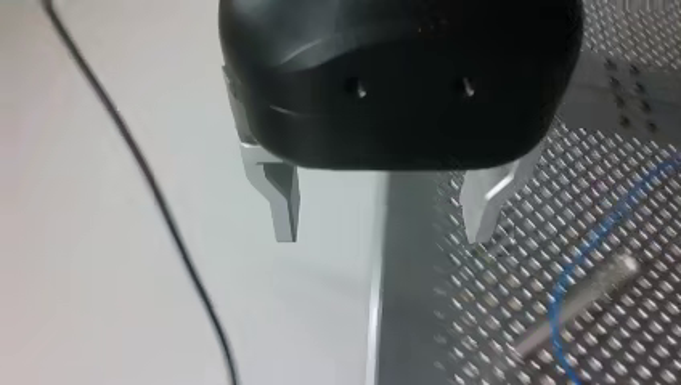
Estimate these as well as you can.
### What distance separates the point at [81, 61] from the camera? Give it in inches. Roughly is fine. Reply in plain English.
The point at [81, 61] is at a depth of 20 in.

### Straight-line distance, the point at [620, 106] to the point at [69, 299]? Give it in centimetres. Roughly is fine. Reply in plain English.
Measured in 3D, the distance from the point at [620, 106] to the point at [69, 299] is 57 cm.

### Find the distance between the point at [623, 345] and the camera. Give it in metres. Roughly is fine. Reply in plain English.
The point at [623, 345] lies at roughly 0.40 m from the camera.

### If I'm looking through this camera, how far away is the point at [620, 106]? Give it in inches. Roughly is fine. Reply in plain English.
The distance between the lens and the point at [620, 106] is 22 in.

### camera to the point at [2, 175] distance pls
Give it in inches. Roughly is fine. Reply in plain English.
From the lens, the point at [2, 175] is about 17 in away.

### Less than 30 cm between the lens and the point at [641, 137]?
No

